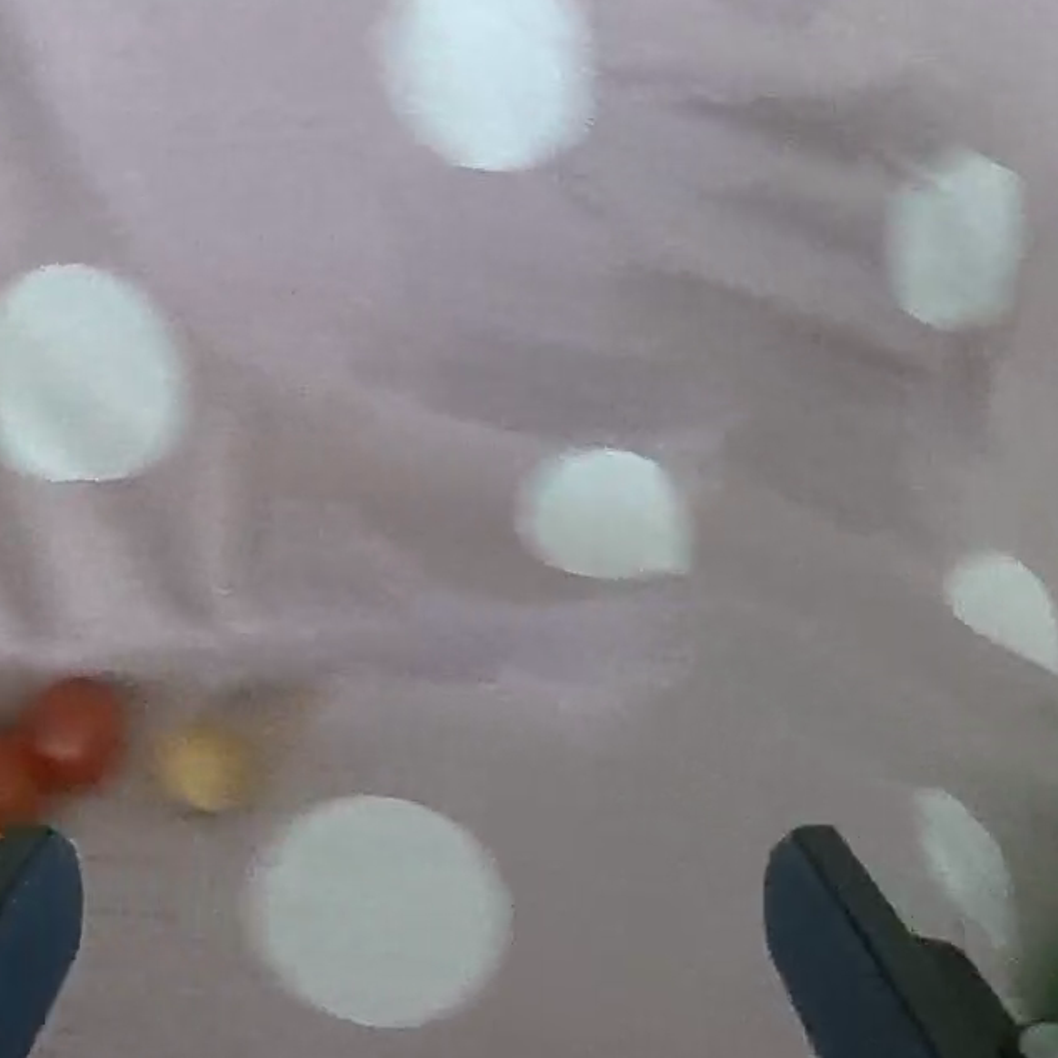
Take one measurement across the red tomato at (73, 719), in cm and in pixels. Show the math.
True size ≈ 3.1 cm
Endpoints: (73, 678), (73, 792)
Size in pixels = 792 - 678 = 114 px
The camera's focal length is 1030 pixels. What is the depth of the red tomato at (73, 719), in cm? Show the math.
Depth = focal length · true size / size in pixels = 1030 · 3.1 / 114 = 28.0 cm
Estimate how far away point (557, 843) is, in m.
0.293
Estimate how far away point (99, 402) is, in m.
0.296
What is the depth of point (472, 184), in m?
0.303
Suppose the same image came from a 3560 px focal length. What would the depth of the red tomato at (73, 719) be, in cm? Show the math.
Depth = focal length · true size / size in pixels = 3560 · 3.1 / 114 = 96.8 cm
